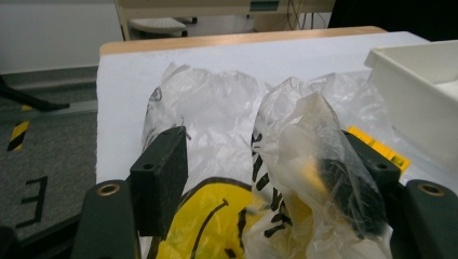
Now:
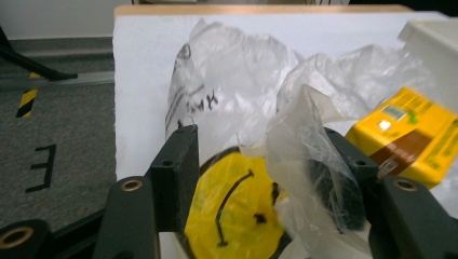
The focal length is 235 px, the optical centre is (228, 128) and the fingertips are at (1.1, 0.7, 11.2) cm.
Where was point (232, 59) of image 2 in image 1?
[202, 97]
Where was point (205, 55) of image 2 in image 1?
[175, 96]
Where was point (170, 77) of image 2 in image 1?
[143, 119]
